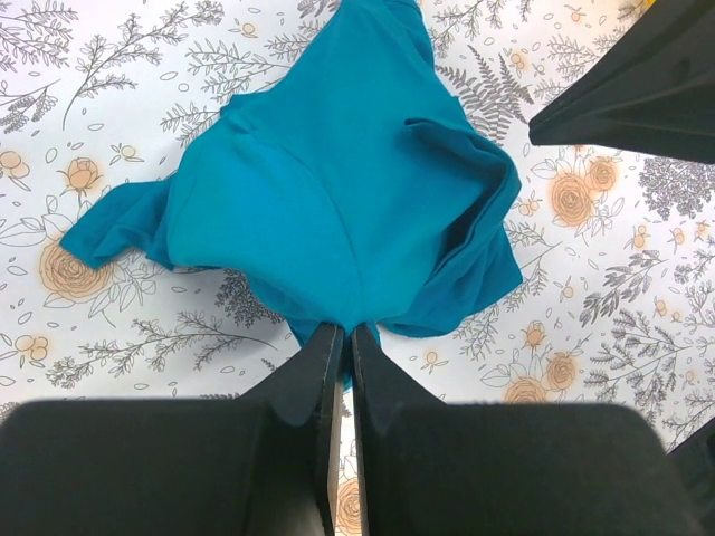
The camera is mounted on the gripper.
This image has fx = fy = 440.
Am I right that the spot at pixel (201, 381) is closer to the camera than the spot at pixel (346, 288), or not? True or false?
false
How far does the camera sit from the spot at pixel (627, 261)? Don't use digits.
fifteen inches
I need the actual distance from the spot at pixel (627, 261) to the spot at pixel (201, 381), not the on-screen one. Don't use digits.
fourteen inches
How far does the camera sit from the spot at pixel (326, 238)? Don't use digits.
seven inches
